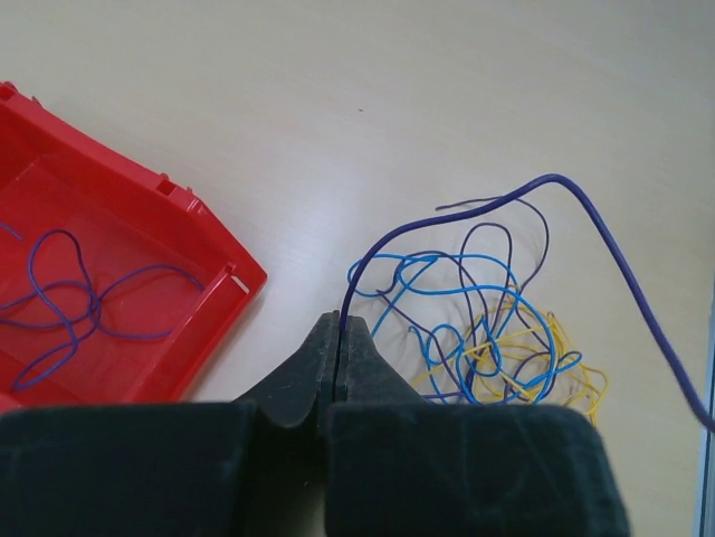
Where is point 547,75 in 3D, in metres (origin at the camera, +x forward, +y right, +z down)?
(0.390, 0.168, -0.179)

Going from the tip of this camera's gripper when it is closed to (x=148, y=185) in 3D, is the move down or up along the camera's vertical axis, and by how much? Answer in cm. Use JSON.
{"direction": "up", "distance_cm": 5.9}

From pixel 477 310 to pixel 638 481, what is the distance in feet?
0.513

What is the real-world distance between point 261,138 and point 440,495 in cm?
31.6

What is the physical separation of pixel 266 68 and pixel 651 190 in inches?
13.25

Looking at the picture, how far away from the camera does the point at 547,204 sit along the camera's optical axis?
0.347 m

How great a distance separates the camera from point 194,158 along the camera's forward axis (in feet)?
0.982

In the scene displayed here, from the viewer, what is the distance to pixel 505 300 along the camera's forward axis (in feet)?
1.028

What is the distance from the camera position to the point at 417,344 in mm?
292

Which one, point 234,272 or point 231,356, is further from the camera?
point 231,356

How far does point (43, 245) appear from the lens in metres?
0.261

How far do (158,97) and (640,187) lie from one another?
392mm

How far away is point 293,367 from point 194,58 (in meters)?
0.310

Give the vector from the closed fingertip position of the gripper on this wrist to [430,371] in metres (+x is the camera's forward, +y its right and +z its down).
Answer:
(0.137, 0.052, 0.047)

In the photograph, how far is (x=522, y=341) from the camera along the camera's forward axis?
30.6 cm

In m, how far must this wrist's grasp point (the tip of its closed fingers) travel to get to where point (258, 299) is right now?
0.143

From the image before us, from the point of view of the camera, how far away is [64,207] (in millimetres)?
269

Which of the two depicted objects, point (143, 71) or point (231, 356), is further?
point (143, 71)

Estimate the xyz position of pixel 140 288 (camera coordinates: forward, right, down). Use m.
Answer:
(0.265, -0.134, 0.008)

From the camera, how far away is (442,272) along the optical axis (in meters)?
0.311

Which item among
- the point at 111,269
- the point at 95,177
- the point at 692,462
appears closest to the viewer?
the point at 95,177

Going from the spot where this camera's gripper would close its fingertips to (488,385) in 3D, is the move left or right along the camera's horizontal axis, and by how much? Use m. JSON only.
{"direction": "right", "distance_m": 0.091}

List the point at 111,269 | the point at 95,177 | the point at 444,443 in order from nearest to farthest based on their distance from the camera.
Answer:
the point at 444,443 → the point at 95,177 → the point at 111,269

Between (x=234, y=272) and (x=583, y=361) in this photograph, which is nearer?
(x=234, y=272)

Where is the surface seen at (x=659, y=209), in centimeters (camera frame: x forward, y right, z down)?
(36.8, 25.4, -5.5)

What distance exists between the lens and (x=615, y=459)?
0.293m

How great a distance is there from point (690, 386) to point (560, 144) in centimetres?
21.3
